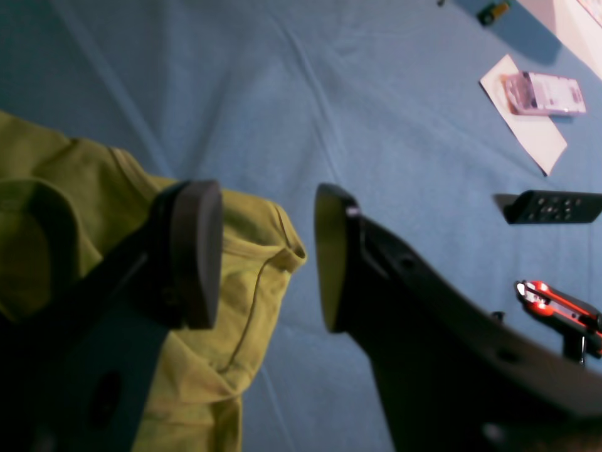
distance camera the orange-black utility knife seen at 565,311
[mm] Format: JSON

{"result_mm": 387}

Where along the depth axis is pixel 306,126, counting from the camera (mm)? Format: JSON

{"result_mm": 281}

distance the orange-black utility knife seen at 565,311 and the small packet seen at 544,95
[mm] Format: JSON

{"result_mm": 253}

distance camera the small packet seen at 544,95
[mm] Format: JSON

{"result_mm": 441}

How much further from the camera does pixel 440,219 appear to be than pixel 232,167 (mm)? Format: JSON

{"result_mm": 95}

